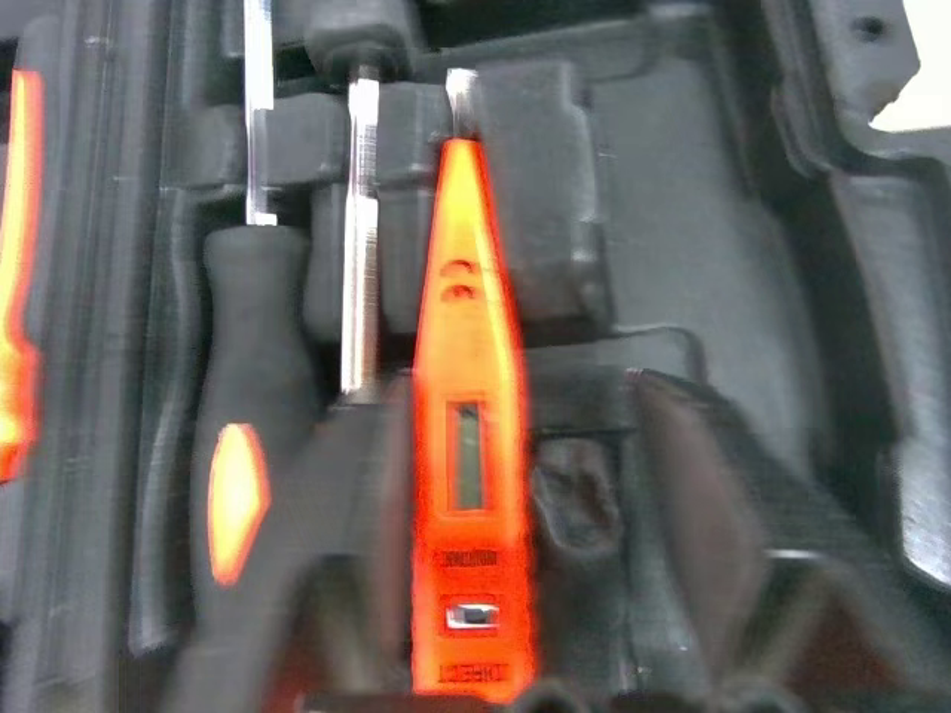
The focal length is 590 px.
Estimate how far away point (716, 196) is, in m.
0.119
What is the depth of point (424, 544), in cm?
8.7
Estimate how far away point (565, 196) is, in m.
0.099
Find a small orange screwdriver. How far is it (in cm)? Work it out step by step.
Location: (468, 432)
Opposite edges: (416, 420), (526, 420)
Size in the image = 526 - 416 = 110 px
True size ≈ 1.7 cm
Depth = focal length · true size / size in the image = 590 · 1.7 / 110 = 9.1 cm
